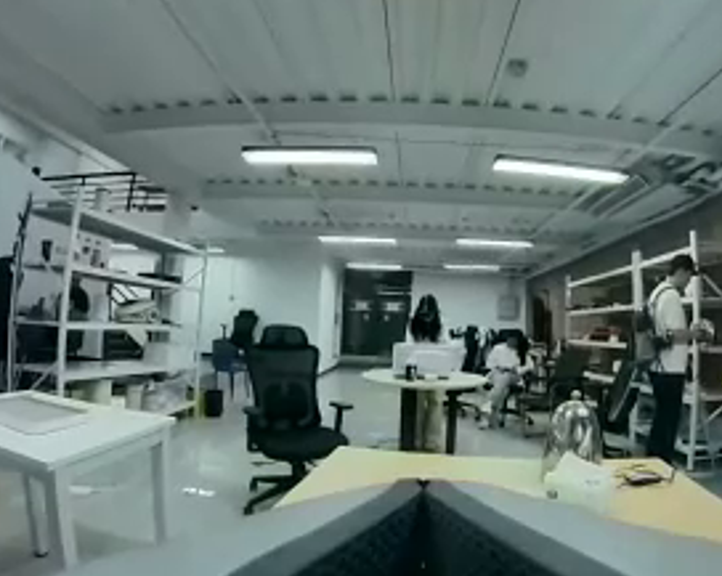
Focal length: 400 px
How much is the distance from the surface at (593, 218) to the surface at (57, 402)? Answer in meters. approx. 5.408 m
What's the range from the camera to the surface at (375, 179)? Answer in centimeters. approx. 457.9 cm
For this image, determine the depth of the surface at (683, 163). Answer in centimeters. approx. 296.3 cm
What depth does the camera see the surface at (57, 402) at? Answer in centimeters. approx. 133.2 cm
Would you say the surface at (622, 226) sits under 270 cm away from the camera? nope
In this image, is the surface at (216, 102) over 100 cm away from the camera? yep
